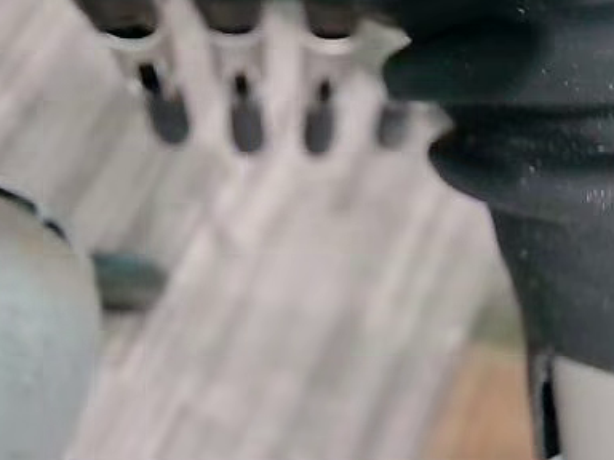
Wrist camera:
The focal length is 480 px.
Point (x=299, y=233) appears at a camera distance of 65 centimeters.
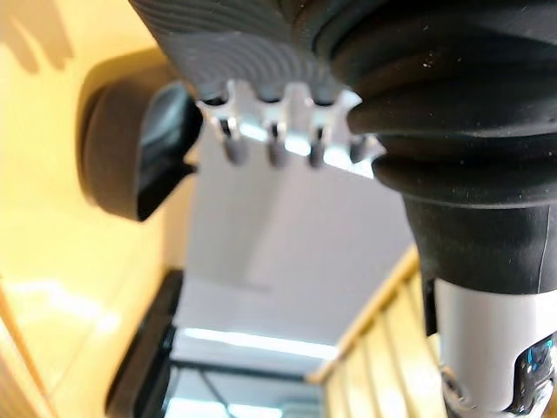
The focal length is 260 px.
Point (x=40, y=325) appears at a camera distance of 20 centimeters.
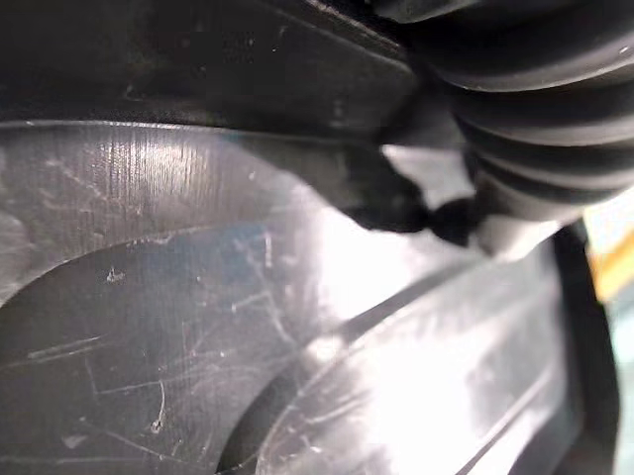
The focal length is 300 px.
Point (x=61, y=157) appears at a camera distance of 7 centimeters.
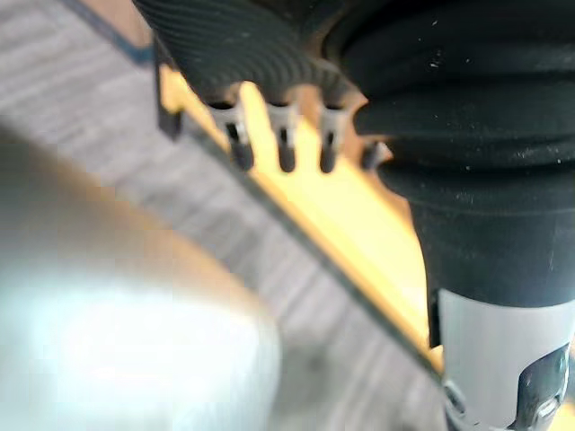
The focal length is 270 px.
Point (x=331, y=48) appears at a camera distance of 7 centimeters.
